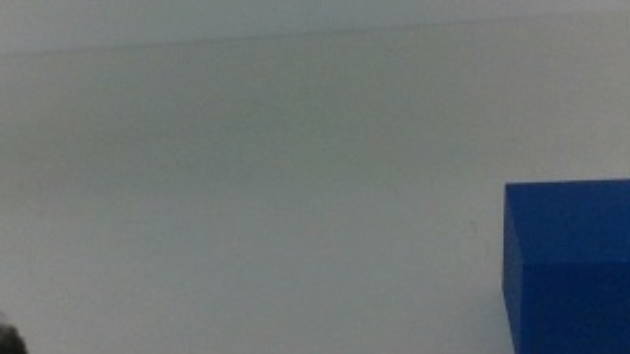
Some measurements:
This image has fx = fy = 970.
Which sits closer to the camera, point [202, 125] or point [328, 33], in this frame?
=> point [202, 125]
Looking at this photo, what's the depth of point [193, 119]? No need to be exact.
=> 55 cm
Which lies at the greater depth: point [58, 80] or point [395, 194]?
=> point [58, 80]
How far back from the lens is point [170, 200]? No need to be exact.
=> 47 cm
Say the depth of point [562, 67]. No need to be exact.
=> 57 cm
Based on this photo, what's the distance between point [562, 67] and point [202, 125]? No need to be exact.
=> 21 cm
So how far is point [193, 119] from point [170, 200]? No need to be exact.
=> 9 cm
